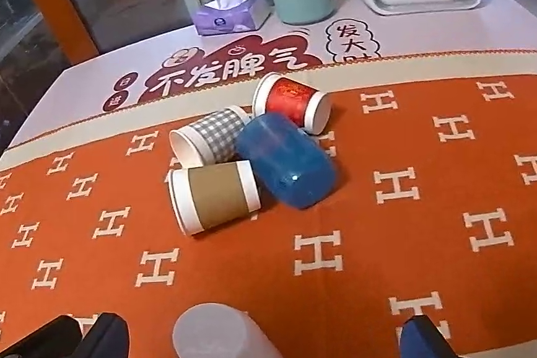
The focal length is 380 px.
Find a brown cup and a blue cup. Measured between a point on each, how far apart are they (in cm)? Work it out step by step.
Brown cup: at (213, 197), depth: about 37.8 cm
Blue cup: at (286, 161), depth: about 37.8 cm
Difference across the image: about 8.1 cm
Depth difference = 37.8 - 37.8 = 0.0 cm
Distance = sqrt(difference across the image^2 + depth difference^2) = sqrt(8.1^2 + 0.0^2) = 8.1 cm
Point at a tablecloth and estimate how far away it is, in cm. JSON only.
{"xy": [433, 241], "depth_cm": 34.3}
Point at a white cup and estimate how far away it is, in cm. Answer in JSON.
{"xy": [228, 351], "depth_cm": 23.5}
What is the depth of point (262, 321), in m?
0.341
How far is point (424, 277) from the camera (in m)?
0.325
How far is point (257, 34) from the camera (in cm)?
69.0
